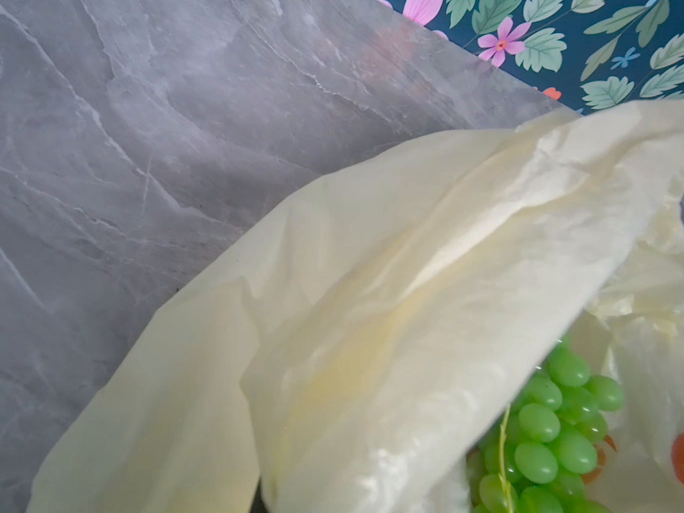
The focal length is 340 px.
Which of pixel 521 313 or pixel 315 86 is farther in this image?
pixel 315 86

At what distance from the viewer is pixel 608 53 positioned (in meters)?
0.496

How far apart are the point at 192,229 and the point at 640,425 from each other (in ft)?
0.917

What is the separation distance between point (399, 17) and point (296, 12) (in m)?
0.140

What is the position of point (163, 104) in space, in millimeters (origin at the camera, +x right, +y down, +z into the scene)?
(-110, -87, 194)

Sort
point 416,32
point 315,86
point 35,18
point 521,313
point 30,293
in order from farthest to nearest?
point 416,32
point 315,86
point 35,18
point 30,293
point 521,313

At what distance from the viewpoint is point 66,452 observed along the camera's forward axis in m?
0.119

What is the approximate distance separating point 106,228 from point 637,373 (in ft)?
1.016

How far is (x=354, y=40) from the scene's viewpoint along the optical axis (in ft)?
1.049

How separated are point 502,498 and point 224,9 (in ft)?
1.141

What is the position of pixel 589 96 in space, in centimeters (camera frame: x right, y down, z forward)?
(35.7, -22.0, 55.5)

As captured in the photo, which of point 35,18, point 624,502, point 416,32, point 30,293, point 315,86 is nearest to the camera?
point 30,293

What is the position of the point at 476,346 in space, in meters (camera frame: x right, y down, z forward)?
(0.023, 0.015, 0.064)

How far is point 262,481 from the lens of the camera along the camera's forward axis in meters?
0.066

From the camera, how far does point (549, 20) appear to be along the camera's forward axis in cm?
44.9

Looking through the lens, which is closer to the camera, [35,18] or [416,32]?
[35,18]

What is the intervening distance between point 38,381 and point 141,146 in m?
0.121

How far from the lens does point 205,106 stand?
8.25 inches

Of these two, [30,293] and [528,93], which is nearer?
[30,293]

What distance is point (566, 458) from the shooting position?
0.189 m

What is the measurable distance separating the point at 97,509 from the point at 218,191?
0.150 metres

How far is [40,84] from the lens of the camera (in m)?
0.160

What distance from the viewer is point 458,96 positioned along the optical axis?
37.9 centimetres
